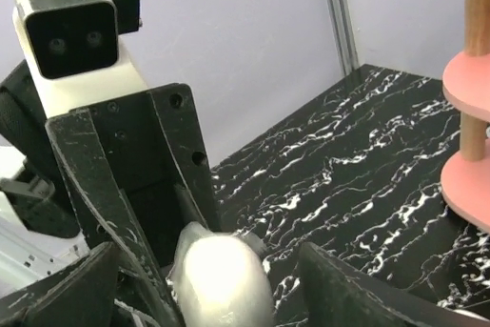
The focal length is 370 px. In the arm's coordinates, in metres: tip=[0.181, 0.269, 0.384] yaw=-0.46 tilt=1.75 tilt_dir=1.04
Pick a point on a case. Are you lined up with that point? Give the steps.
Case: at (225, 302)
Going straight down, the gripper lands: below the image
Offset right in the image ~ 0.013 m
Offset up in the image ~ -0.038 m (as if seen from straight overhead; perspective puts the point's pixel above the landing spot)
Image right, in the arm's axes = (cos(yaw), sin(yaw)) = (cos(-0.46), sin(-0.46)) = (0.896, -0.444)
Image up, in the arm's axes = (-sin(yaw), cos(yaw)) = (0.444, 0.896)
Move = offset right * image right + offset up * image up = 0.013 * (0.896, -0.444) + (-0.038) * (0.444, 0.896) = (-0.005, -0.040) m
New position = tip + move = (0.181, 0.269) + (-0.005, -0.040) = (0.176, 0.229) m
Distance to move = sqrt((-0.005)**2 + (-0.040)**2) = 0.040 m
Lined up (within 0.02 m)? 0.040 >= 0.02, so no
